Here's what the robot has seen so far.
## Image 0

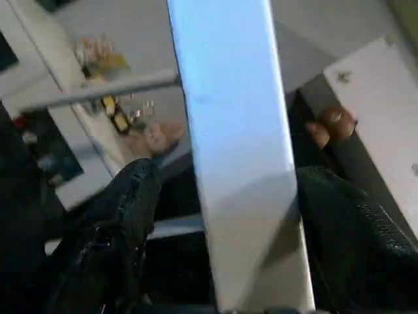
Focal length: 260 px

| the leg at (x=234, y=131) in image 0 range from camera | 0.090 metres |
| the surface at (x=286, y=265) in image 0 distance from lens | 0.092 metres |
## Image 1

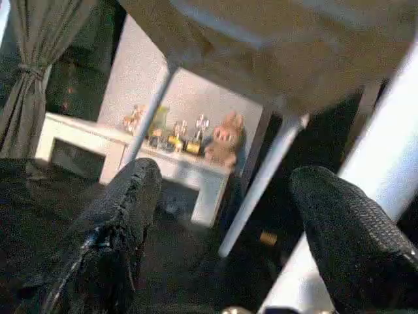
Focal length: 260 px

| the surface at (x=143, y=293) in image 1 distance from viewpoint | 0.408 metres |
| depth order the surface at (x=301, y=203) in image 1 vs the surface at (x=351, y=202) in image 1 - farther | the surface at (x=301, y=203) in image 1 |
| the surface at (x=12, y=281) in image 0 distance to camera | 0.460 metres |
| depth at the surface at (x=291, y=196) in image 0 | 0.091 metres |
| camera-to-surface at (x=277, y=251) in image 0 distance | 0.091 metres |
